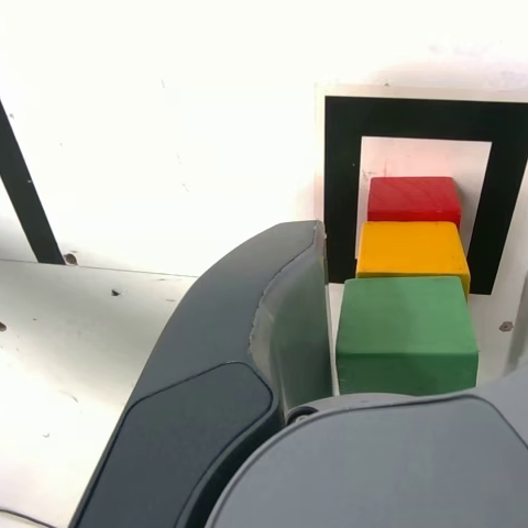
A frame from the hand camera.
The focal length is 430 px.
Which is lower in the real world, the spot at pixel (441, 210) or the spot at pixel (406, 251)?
spot at pixel (441, 210)
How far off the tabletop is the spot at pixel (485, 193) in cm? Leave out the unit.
0.0
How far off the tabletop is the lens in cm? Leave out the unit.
20.9
